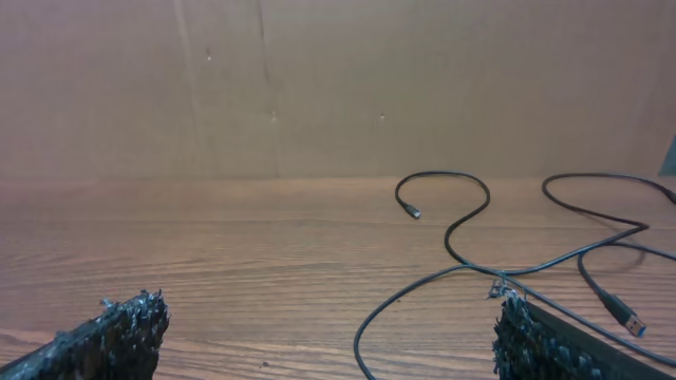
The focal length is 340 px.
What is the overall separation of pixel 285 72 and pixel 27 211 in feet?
1.634

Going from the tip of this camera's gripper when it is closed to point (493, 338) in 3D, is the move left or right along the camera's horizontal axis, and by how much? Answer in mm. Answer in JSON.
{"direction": "right", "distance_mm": 140}

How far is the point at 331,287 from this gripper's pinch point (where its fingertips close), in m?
0.287

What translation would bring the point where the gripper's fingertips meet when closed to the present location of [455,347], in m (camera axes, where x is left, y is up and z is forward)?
(-0.105, -0.103, 0.199)

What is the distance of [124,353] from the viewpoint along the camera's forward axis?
0.078 metres

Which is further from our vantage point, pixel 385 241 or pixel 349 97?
pixel 349 97

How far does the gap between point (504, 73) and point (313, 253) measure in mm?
410

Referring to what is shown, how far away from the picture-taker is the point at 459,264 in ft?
1.294

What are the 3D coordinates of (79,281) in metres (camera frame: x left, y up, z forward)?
(0.303, -0.110, 0.402)

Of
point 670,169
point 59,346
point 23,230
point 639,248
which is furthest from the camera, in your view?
point 670,169

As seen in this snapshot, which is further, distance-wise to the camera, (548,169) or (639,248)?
(548,169)

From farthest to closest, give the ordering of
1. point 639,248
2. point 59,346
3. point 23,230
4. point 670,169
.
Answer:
point 670,169
point 23,230
point 639,248
point 59,346

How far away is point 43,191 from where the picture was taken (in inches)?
25.73

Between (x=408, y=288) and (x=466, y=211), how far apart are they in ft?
0.642

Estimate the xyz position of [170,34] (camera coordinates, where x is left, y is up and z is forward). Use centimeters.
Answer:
(27.4, 25.7, 56.7)

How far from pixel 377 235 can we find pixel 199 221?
0.271 metres

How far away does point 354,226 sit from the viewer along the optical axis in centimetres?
48.3

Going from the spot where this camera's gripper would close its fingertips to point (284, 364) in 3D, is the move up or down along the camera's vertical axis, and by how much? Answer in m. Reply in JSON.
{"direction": "down", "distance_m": 0.114}

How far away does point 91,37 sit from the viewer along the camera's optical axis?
582 millimetres

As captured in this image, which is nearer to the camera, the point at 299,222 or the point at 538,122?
the point at 299,222

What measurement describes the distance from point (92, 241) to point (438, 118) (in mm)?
563

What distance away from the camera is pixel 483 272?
0.379 meters

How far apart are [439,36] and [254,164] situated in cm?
38.8

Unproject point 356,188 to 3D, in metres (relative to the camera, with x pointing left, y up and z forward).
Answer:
(-0.037, 0.000, 0.595)

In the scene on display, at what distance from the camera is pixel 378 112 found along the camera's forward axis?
58.5cm

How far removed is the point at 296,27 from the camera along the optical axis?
54.3cm

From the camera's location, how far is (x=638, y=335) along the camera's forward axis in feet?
0.961
